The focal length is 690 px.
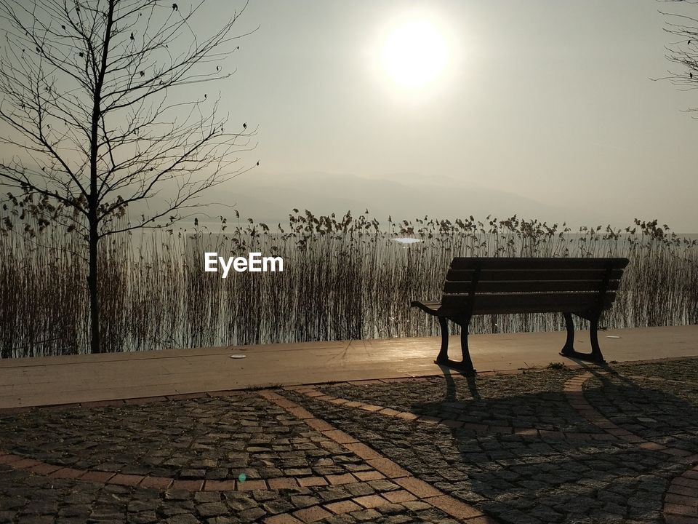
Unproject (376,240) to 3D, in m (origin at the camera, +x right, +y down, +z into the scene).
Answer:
(0.33, -0.26, 8.21)

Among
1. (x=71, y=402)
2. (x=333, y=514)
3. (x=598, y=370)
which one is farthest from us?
(x=598, y=370)

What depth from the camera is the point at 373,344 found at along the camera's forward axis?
5287 millimetres

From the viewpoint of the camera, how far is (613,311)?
351 inches

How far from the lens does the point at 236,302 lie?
6.93 m

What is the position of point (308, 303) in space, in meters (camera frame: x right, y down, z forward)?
(-0.42, 0.44, 7.18)

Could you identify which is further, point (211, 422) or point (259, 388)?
point (259, 388)

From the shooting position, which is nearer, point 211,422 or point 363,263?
point 211,422

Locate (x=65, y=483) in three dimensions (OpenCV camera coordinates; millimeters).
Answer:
(-973, 759, 2324)

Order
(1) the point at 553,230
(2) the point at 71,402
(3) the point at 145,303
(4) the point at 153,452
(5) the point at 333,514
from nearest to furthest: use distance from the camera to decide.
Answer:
1. (5) the point at 333,514
2. (4) the point at 153,452
3. (2) the point at 71,402
4. (3) the point at 145,303
5. (1) the point at 553,230

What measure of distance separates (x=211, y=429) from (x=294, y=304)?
418cm

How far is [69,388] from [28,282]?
272cm

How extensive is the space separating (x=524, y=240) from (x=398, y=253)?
6.94ft

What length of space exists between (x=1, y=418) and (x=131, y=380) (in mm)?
859

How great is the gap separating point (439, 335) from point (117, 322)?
337 cm

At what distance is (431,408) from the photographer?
3.47 m

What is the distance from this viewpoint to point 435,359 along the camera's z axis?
4.80 metres

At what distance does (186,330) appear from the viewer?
6.88 m

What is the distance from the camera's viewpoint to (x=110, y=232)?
5.68 m

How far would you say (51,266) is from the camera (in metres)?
6.10

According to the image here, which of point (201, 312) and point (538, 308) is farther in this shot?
point (201, 312)

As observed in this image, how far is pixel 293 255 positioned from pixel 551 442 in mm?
4734

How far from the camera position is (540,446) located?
2.90 meters
